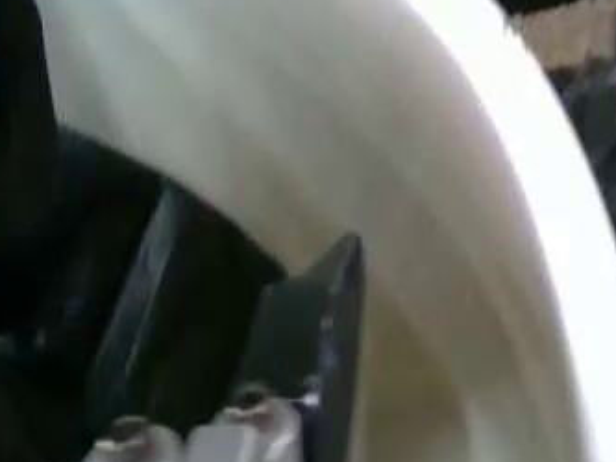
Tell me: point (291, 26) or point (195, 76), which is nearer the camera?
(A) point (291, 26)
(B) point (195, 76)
(A)
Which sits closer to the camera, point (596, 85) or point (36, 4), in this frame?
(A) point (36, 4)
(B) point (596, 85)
(A)
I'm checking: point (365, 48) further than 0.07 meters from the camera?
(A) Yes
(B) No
(A)
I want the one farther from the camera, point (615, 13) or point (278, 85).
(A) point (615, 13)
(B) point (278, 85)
(A)
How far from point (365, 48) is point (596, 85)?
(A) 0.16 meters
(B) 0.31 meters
(B)
